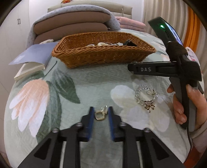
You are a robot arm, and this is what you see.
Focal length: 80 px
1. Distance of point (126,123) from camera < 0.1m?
Yes
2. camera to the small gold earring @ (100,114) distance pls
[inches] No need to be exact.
The small gold earring @ (100,114) sits about 5in away.
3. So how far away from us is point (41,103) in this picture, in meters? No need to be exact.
Somewhere near 0.13m.
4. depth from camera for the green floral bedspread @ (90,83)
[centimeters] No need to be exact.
The green floral bedspread @ (90,83) sits about 17cm away.
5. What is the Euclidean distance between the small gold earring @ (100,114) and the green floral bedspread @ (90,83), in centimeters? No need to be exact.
Straight line: 7cm.
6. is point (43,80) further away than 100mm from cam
Yes
